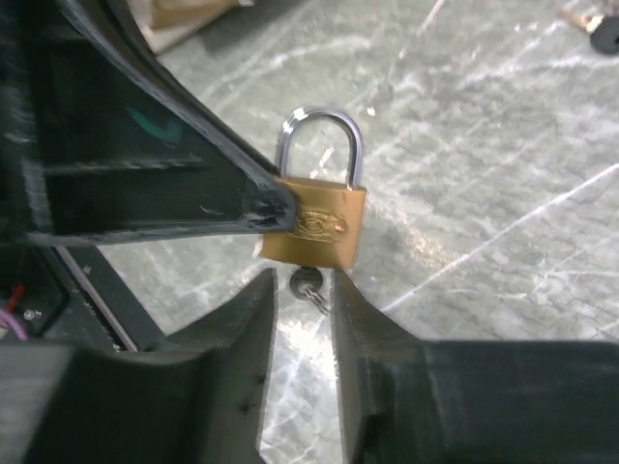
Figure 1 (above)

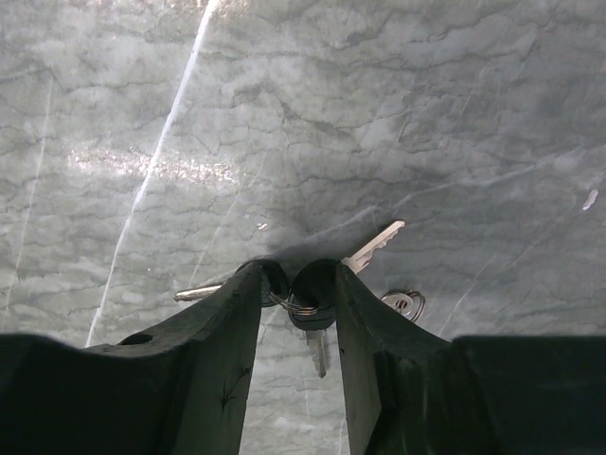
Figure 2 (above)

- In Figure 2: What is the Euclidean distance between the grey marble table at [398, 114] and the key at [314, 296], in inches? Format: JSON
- {"answer_in": 3.2}
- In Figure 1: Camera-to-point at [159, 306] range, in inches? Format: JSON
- {"answer_in": 13.4}
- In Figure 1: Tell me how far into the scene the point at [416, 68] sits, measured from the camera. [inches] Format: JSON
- {"answer_in": 12.0}
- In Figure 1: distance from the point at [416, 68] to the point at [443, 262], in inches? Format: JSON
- {"answer_in": 6.3}
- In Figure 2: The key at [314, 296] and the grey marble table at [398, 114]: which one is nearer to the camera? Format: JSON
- {"answer": "grey marble table"}
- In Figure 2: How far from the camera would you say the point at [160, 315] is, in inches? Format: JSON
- {"answer_in": 7.0}
